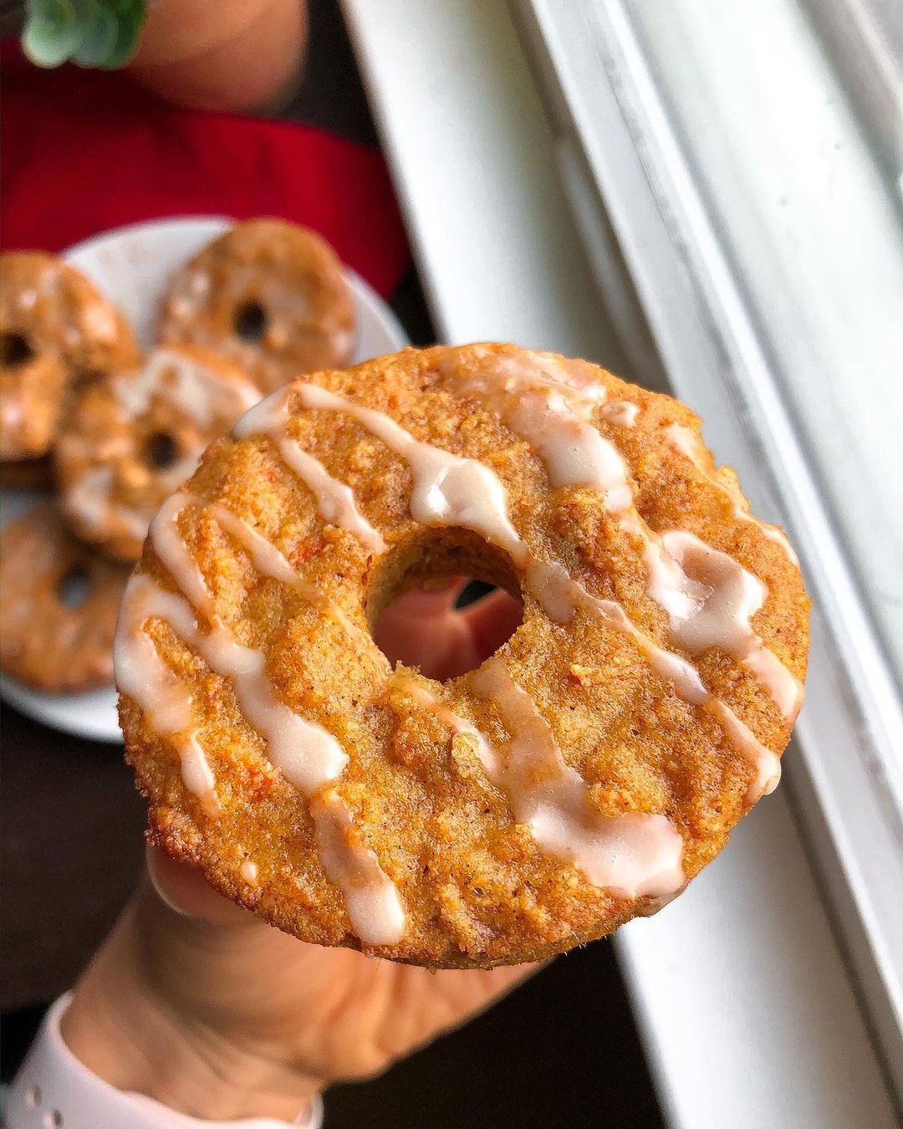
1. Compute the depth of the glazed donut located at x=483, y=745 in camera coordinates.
about 0.166 metres
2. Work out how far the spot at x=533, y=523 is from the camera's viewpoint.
about 0.173 metres
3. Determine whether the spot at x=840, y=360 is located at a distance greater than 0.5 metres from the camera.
no
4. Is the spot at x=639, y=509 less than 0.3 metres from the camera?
yes
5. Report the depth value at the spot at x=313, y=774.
about 0.165 metres
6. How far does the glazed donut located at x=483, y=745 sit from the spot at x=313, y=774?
about 0.020 metres
